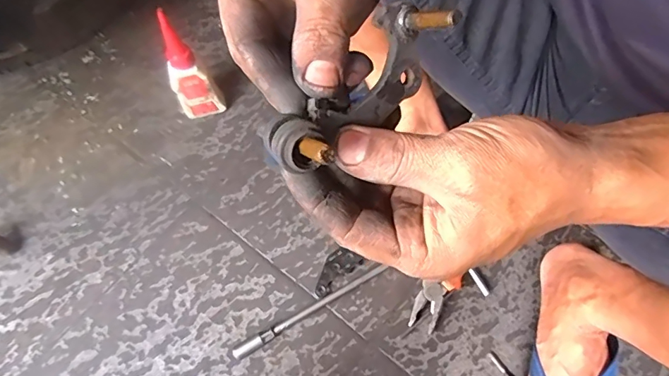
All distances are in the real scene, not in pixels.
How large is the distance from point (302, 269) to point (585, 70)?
15.53 inches

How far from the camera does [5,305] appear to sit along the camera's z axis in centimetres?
58.8

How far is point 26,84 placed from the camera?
704 mm

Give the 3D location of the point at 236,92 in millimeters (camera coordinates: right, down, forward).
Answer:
(-145, -144, 701)

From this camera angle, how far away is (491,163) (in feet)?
0.599

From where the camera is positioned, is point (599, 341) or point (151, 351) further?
point (151, 351)

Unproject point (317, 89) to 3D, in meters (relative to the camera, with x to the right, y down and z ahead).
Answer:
(-0.007, -0.043, 0.201)

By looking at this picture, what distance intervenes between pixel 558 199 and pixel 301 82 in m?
0.123

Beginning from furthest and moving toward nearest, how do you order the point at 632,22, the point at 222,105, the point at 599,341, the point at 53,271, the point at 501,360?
the point at 222,105
the point at 53,271
the point at 501,360
the point at 599,341
the point at 632,22

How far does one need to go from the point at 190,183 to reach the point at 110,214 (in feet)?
0.354

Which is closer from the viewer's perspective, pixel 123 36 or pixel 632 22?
pixel 632 22

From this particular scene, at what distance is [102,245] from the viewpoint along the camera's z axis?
0.614m

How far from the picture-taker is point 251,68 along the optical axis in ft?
0.680

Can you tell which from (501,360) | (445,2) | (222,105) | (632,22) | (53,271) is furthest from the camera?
(222,105)

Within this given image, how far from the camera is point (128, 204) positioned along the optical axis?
63.6 cm

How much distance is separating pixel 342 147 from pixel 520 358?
0.460m

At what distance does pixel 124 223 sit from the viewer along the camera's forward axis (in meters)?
0.625

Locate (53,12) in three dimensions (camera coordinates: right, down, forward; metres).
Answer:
(-0.383, -0.242, 0.654)

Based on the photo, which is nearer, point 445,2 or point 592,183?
point 592,183

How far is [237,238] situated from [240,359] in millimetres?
149

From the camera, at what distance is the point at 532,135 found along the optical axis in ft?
0.617

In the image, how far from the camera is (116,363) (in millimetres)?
556

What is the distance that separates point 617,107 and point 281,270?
41.9 cm
